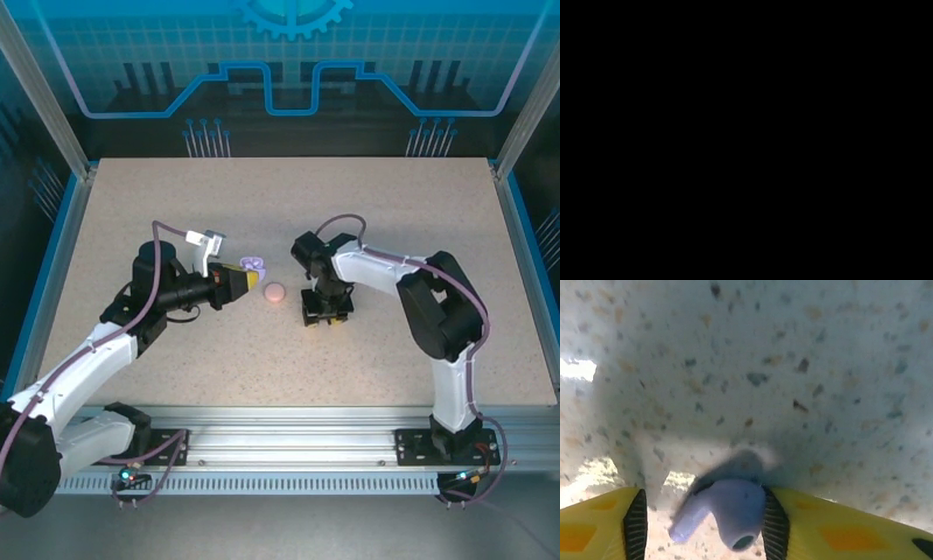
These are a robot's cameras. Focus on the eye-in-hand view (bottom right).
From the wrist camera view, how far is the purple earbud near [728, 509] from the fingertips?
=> 10 millimeters
